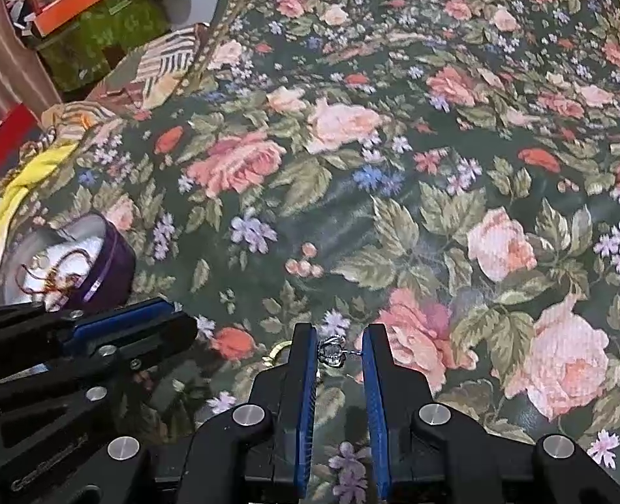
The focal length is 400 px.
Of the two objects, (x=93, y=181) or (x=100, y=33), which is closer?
(x=93, y=181)

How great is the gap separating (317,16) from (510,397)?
1.891 ft

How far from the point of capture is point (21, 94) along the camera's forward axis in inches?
52.54

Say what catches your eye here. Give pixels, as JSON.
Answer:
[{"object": "small silver ring", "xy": [330, 349]}]

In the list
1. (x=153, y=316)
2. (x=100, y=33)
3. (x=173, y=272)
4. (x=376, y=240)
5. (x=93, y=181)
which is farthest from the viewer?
(x=100, y=33)

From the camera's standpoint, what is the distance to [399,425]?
0.077m

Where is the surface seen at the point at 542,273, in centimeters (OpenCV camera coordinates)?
(10.4, 1.0, 16.0)

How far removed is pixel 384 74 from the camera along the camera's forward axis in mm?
335

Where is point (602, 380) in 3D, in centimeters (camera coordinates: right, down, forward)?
(10.1, 4.6, 10.8)

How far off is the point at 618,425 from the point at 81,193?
14.89 inches

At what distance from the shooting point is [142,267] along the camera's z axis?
0.805ft

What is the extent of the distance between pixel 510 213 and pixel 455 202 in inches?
1.11

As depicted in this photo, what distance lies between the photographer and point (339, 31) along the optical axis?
517 mm

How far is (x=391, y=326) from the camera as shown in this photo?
0.594 feet

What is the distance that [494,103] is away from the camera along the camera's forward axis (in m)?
0.311

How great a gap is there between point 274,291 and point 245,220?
42mm

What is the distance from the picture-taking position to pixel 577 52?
0.426 metres

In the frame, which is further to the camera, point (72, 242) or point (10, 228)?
point (10, 228)
